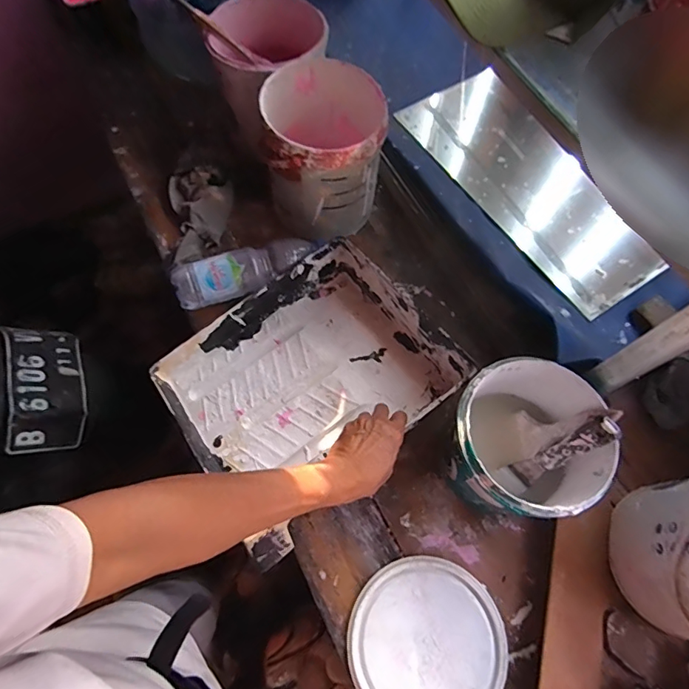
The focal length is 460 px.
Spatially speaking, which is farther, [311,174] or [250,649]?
[250,649]

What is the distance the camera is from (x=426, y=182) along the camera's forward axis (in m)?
0.748

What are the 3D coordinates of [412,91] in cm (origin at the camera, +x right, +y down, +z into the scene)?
(13.2, -49.0, 89.8)

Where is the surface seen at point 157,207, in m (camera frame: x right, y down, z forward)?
(-0.320, -0.235, 0.795)

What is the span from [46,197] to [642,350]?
1.662m

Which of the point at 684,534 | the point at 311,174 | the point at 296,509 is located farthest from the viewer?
the point at 311,174

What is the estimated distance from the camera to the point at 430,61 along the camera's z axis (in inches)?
37.02

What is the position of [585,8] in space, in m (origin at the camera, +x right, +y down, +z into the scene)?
(0.252, -0.351, 0.485)

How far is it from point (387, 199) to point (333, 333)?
293mm

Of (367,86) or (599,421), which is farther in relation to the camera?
(367,86)

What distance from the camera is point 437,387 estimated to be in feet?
2.103

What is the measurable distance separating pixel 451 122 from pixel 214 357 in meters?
0.632

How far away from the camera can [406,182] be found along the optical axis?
0.775 m

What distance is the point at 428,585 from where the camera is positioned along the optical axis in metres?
0.564

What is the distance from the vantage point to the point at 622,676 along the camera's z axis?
540 millimetres

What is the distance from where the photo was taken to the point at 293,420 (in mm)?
616

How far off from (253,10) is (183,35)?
0.489 feet

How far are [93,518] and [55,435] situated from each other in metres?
0.587

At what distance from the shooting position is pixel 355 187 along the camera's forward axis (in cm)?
68.8

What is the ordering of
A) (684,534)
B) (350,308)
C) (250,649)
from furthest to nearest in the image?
(250,649) → (350,308) → (684,534)

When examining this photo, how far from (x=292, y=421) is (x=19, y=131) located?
1.213 m

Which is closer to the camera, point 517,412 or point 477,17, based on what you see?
point 477,17

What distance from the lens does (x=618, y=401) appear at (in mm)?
681
